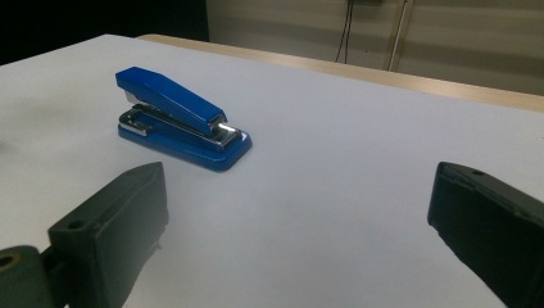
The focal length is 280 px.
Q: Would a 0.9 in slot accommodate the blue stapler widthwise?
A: Nope.
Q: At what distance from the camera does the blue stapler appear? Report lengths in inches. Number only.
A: 9.7
